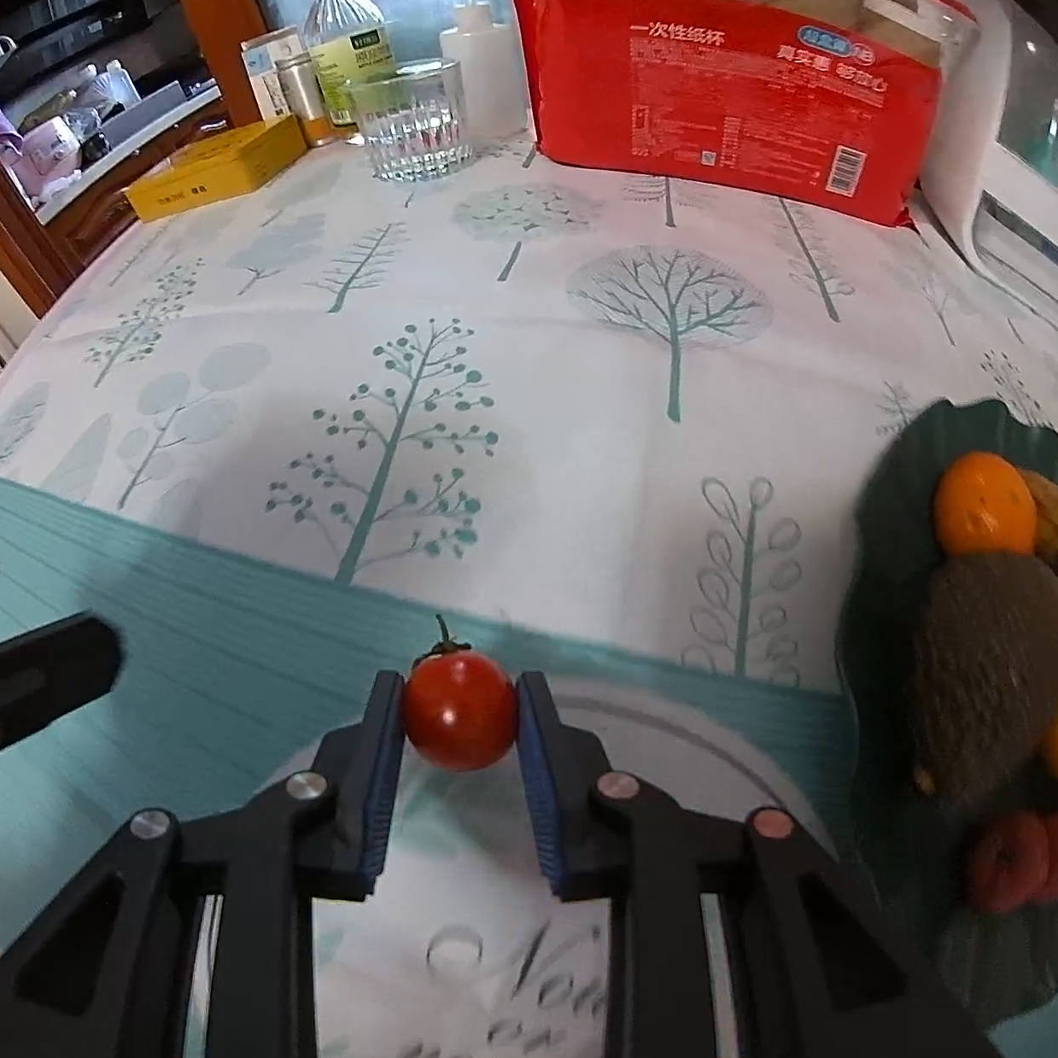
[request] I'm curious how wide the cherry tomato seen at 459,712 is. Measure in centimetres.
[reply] 2.9
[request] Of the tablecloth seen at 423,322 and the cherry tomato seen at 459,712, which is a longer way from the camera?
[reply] tablecloth
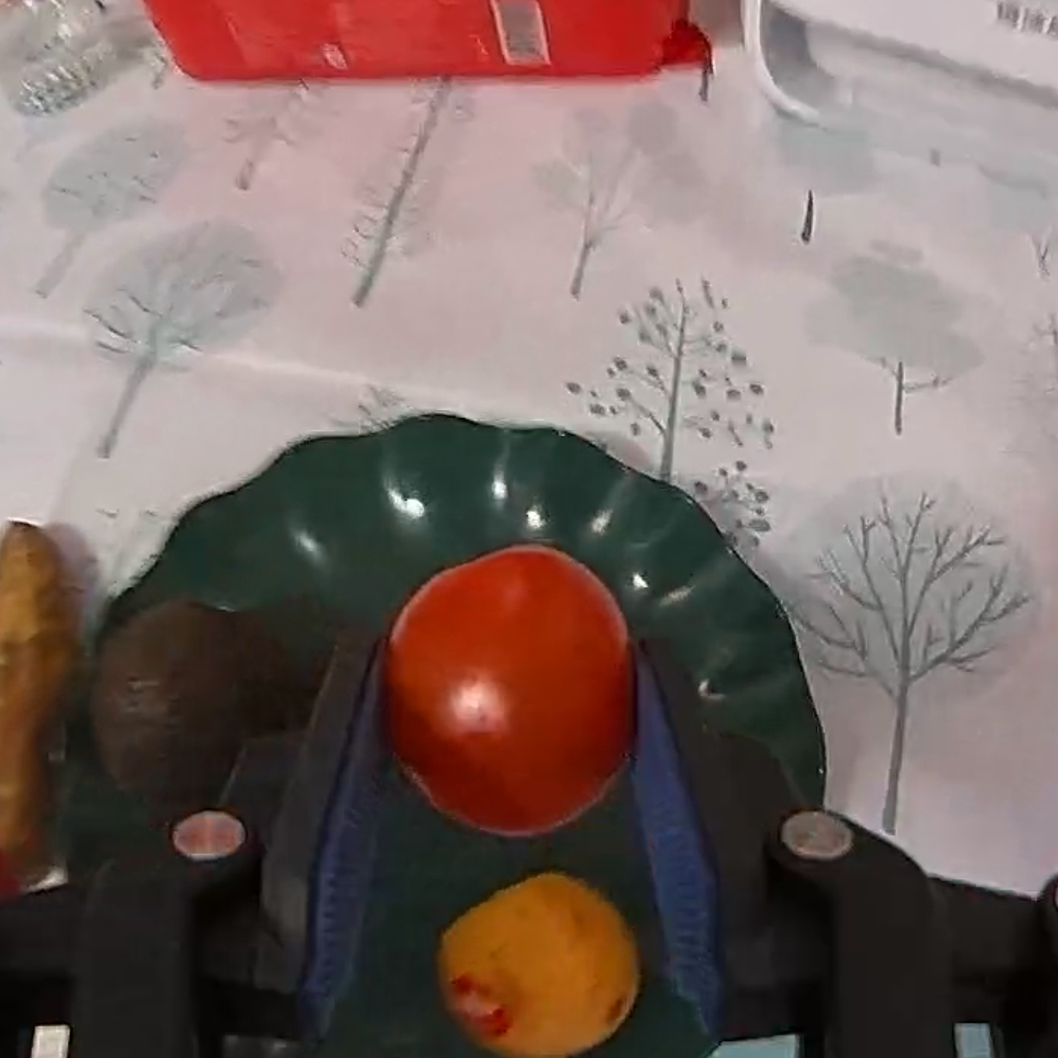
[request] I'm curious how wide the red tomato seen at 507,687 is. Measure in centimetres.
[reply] 3.1
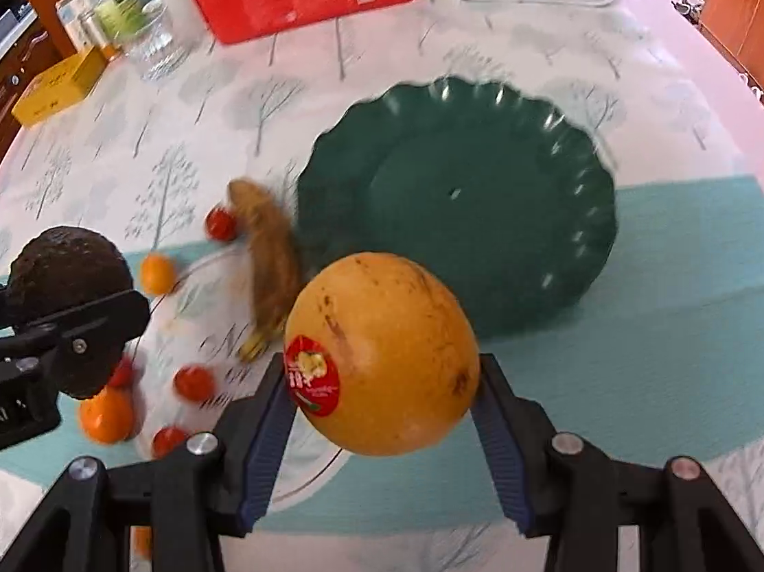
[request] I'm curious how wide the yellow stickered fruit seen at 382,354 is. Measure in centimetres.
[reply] 4.7
